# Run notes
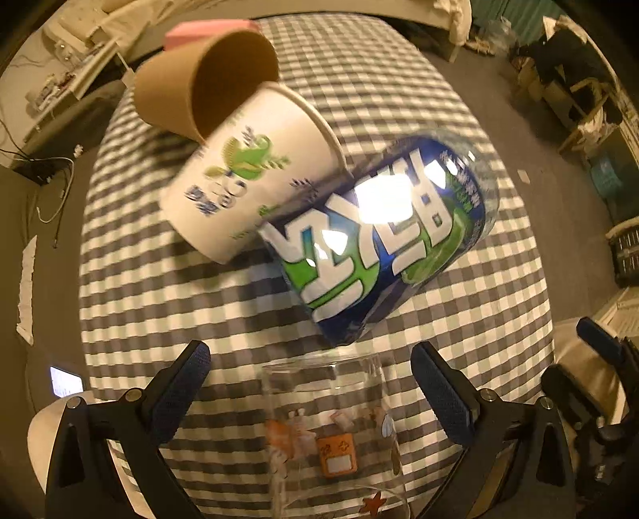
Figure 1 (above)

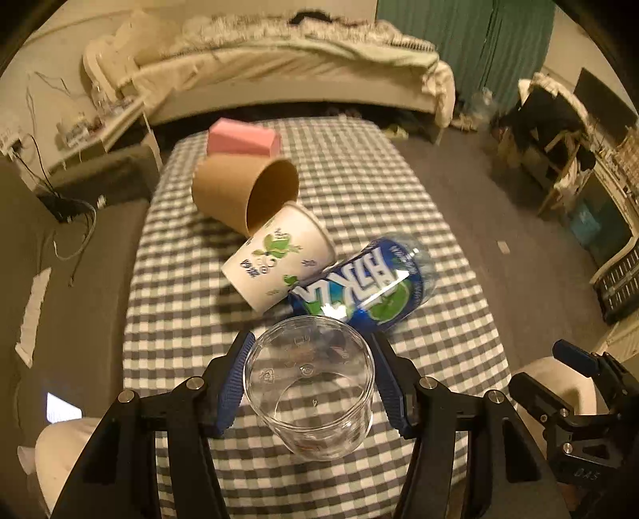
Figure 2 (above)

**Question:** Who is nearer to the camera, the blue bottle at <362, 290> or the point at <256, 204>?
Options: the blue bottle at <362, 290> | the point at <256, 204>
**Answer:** the blue bottle at <362, 290>

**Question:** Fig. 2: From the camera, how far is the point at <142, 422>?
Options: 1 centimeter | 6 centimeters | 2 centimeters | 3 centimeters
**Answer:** 6 centimeters

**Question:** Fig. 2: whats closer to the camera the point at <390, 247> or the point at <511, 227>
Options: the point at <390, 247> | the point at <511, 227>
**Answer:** the point at <390, 247>

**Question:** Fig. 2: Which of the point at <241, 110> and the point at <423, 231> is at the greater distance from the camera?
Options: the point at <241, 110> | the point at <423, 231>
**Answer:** the point at <241, 110>

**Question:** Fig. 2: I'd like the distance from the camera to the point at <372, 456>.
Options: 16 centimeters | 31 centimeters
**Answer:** 16 centimeters

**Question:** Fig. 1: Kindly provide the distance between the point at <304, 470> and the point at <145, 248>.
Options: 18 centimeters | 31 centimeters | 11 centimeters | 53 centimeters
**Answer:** 18 centimeters

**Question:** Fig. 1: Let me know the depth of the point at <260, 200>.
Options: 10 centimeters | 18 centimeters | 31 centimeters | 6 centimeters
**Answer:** 10 centimeters

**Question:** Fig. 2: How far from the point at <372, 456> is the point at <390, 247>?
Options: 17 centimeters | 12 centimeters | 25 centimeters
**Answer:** 17 centimeters

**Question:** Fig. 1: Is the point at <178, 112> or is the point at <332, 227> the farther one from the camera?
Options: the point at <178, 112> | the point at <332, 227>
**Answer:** the point at <178, 112>

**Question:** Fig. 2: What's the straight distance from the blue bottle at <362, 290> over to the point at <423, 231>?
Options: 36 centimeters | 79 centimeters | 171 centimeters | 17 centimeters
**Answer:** 17 centimeters

